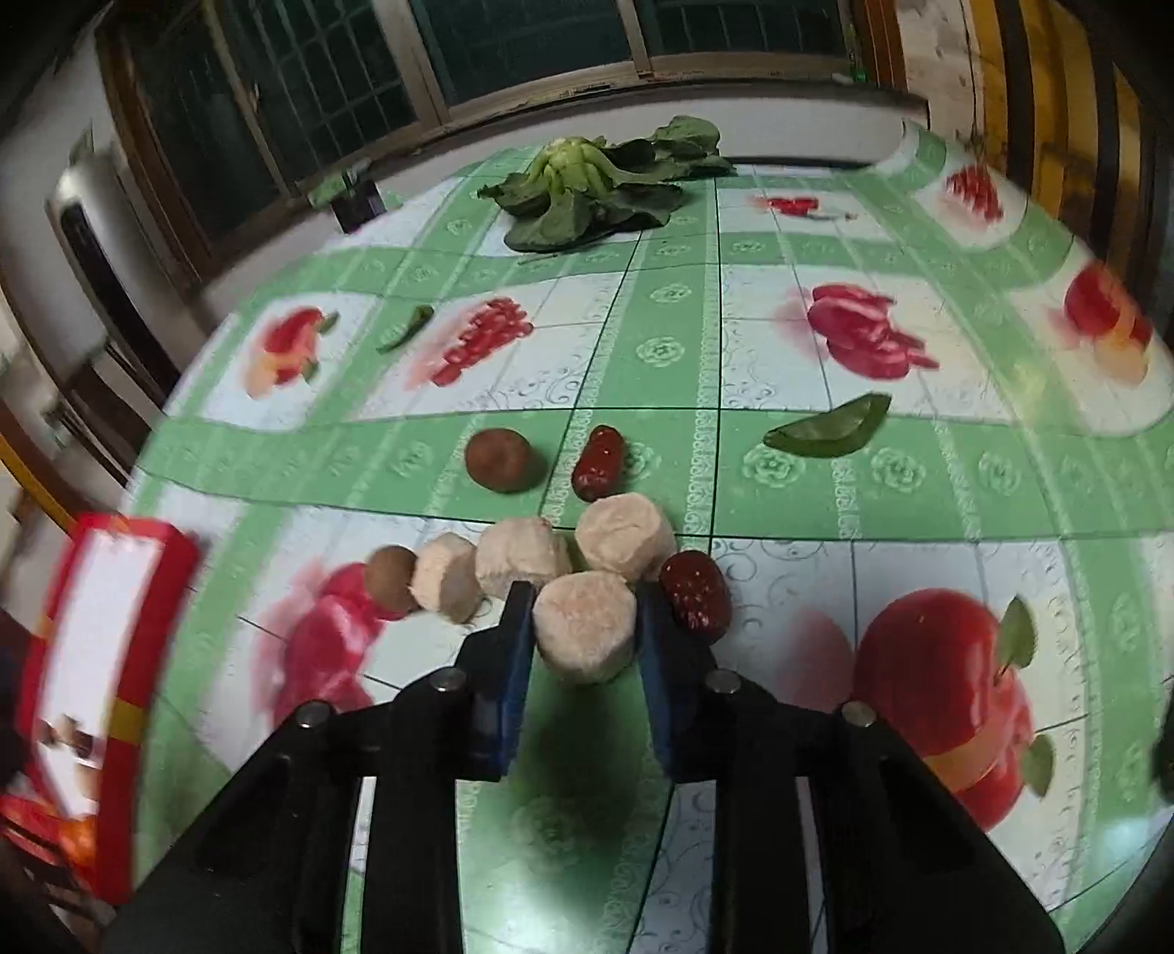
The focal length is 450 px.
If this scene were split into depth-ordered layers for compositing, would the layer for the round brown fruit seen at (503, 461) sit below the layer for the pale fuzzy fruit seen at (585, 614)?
Yes.

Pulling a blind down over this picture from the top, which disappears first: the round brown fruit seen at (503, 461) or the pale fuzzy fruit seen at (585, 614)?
The round brown fruit.

